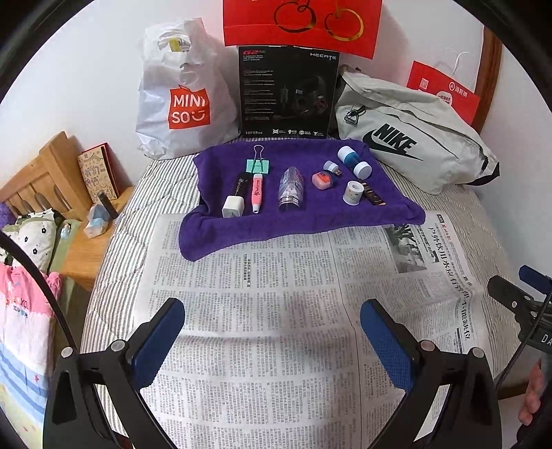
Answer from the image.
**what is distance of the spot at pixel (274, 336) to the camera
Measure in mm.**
About 215 millimetres from the camera.

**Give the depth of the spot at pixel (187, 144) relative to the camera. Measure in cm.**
Somewhere near 39.8 centimetres.

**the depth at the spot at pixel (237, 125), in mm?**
The spot at pixel (237, 125) sits about 453 millimetres away.

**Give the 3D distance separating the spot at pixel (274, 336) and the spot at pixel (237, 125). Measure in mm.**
457 millimetres

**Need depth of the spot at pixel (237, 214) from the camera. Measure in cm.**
It's roughly 29.5 centimetres from the lens.

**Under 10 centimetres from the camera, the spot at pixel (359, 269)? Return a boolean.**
false

